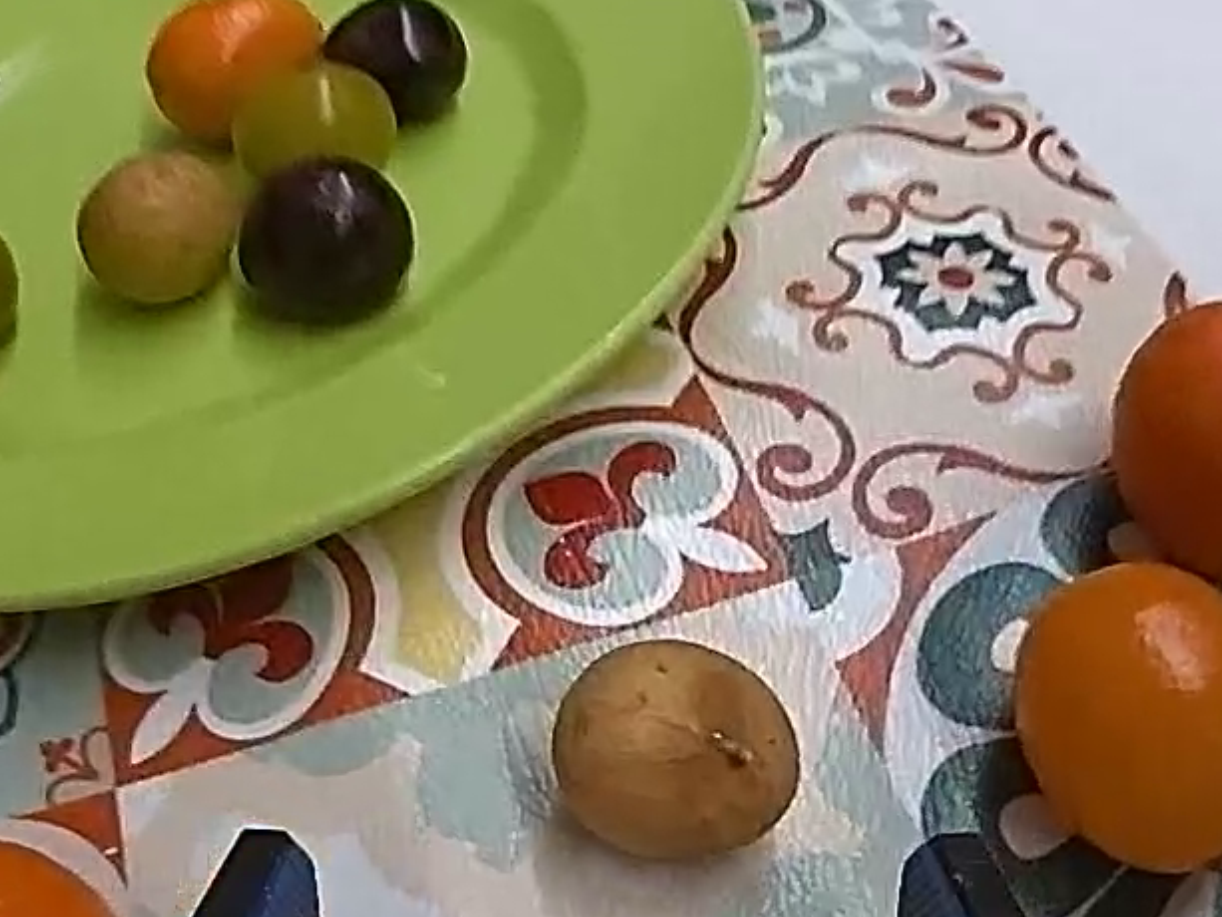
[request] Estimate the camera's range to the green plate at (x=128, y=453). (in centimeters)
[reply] 18.0
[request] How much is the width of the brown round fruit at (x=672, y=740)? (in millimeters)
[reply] 28
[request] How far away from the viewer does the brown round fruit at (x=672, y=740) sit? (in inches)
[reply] 5.3
